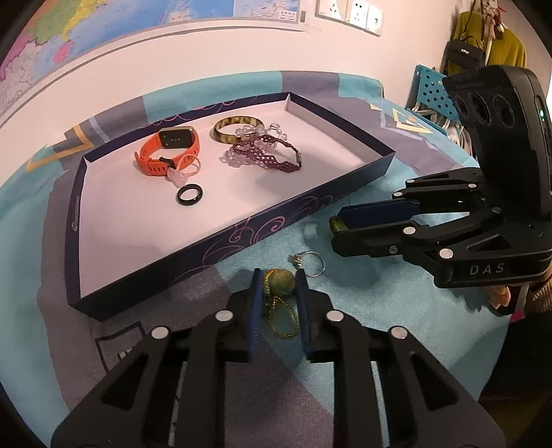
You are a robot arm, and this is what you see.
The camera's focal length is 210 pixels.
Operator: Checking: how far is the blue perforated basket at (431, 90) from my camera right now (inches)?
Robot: Somewhere near 21.7 inches.
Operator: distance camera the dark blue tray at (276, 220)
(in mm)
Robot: Around 137 millimeters.
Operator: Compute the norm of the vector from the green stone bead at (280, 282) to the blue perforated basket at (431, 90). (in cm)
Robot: It's about 93.6 centimeters.
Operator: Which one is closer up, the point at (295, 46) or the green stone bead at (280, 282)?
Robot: The green stone bead at (280, 282), I think.
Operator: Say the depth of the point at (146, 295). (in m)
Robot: Around 0.106 meters.
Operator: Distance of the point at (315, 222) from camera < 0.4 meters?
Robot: yes
